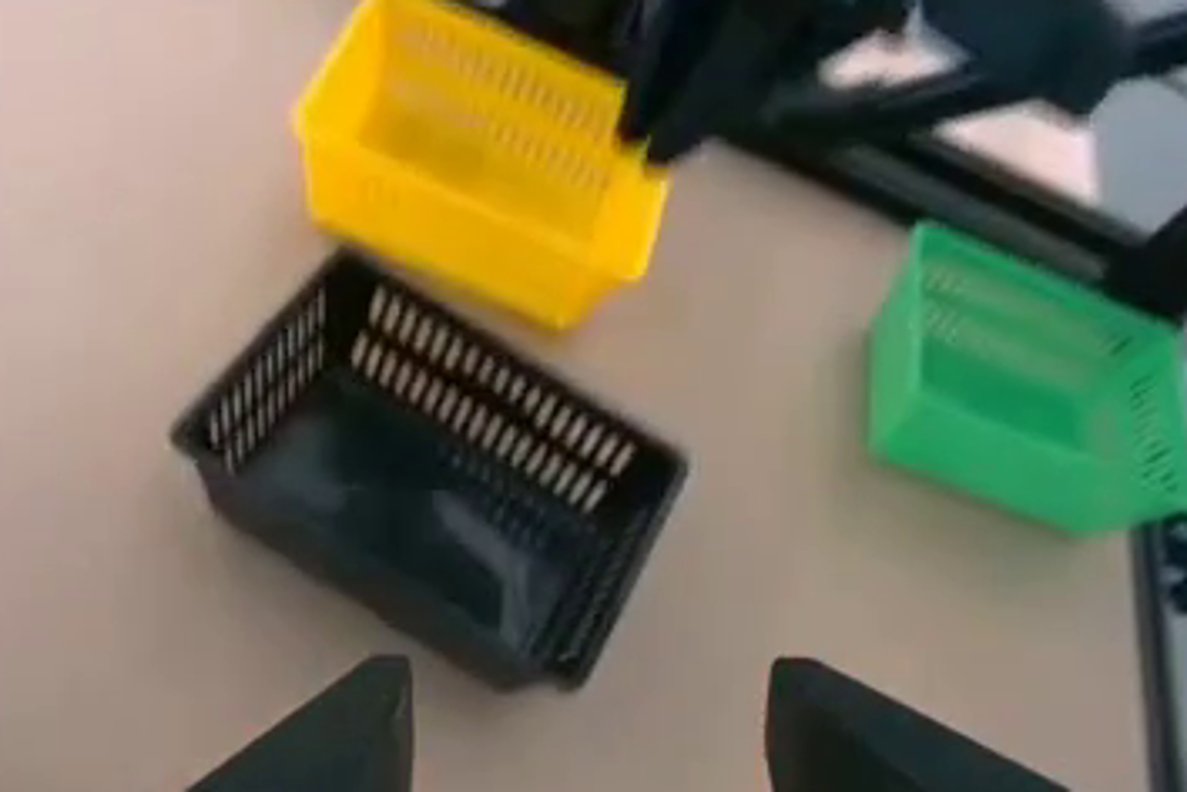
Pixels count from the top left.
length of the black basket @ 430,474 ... 16.1 centimeters
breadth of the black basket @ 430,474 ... 11.1 centimeters
